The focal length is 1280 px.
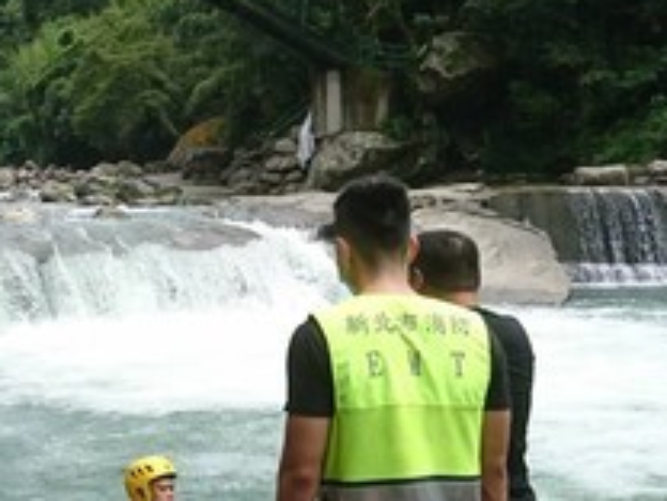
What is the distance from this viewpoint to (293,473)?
287cm

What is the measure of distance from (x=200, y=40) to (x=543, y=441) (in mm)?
32398

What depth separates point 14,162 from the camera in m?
51.1

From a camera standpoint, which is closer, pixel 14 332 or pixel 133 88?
pixel 14 332

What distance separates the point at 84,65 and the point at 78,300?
88.7ft

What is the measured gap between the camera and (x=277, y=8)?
3265 cm

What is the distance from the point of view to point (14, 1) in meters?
61.4

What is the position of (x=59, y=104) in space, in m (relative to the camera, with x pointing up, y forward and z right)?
(5.35, 45.93, -9.97)

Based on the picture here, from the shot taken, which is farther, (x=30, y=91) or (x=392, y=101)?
(x=30, y=91)

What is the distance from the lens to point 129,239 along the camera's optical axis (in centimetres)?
1937

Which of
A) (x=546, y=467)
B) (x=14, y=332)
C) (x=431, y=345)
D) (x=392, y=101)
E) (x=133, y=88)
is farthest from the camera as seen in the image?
(x=133, y=88)

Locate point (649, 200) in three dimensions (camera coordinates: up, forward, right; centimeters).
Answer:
(84, 2282, 520)

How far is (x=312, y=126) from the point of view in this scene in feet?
113

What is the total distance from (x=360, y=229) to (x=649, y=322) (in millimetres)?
15300

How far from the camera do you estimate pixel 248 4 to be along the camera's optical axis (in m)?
31.9

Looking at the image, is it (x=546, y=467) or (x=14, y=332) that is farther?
(x=14, y=332)

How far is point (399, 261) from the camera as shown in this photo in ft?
10.0

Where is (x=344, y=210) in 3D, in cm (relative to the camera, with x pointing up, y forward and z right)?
(10, 311, 2)

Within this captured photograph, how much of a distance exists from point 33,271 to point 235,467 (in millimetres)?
8737

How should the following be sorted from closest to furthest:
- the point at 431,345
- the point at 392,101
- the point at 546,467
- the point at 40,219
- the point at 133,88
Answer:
the point at 431,345 → the point at 546,467 → the point at 40,219 → the point at 392,101 → the point at 133,88

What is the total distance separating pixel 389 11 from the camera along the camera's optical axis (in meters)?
33.4

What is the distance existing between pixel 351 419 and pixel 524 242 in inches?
727

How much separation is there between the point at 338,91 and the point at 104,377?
20.8 meters
